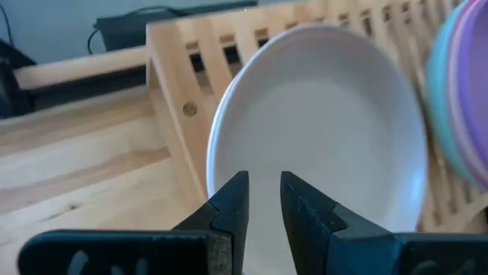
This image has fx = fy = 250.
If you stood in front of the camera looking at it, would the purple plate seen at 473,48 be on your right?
no
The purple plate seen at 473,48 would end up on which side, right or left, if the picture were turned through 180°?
left
